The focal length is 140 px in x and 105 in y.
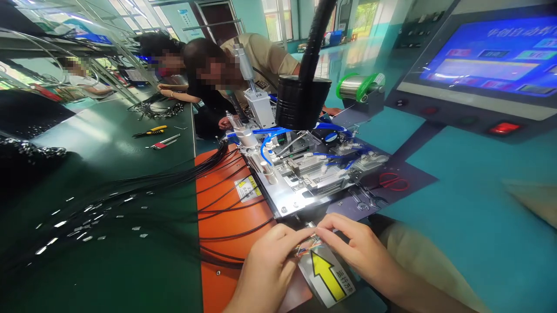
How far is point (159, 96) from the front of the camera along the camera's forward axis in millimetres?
1351

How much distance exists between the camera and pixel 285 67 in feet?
2.027

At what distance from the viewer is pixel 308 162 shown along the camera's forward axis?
0.354 meters

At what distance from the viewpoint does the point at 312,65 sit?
99mm

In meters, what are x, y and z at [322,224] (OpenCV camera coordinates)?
(0.060, 0.126, 0.196)

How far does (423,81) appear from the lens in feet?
0.851

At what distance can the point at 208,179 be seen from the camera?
1.297 feet

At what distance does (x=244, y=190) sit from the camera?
342mm

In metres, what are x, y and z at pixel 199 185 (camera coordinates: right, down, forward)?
(-0.225, 0.101, 0.381)

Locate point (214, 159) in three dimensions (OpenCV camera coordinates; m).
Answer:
(-0.211, 0.009, 0.441)

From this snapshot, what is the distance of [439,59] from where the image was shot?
23.2 cm

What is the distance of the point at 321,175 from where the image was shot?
1.009ft
